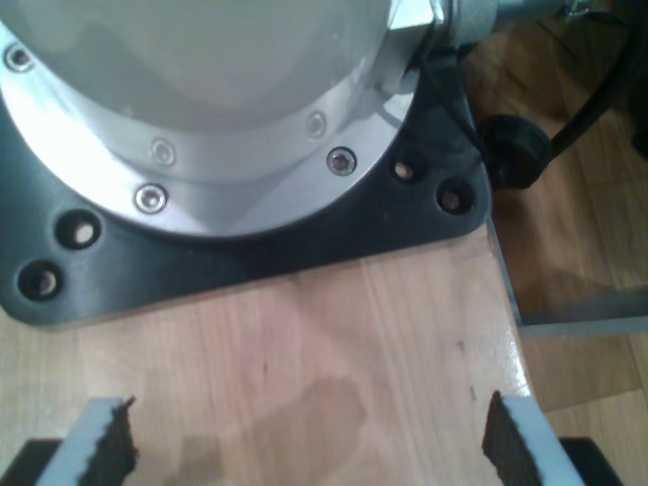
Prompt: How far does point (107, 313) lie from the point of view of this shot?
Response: around 0.18 m

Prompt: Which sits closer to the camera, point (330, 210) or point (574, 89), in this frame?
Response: point (330, 210)

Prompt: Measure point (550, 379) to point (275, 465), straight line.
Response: around 0.81 m

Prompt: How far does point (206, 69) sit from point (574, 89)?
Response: around 1.06 m

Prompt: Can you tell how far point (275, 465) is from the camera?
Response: around 0.18 m

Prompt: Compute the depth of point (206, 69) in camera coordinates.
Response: around 0.08 m

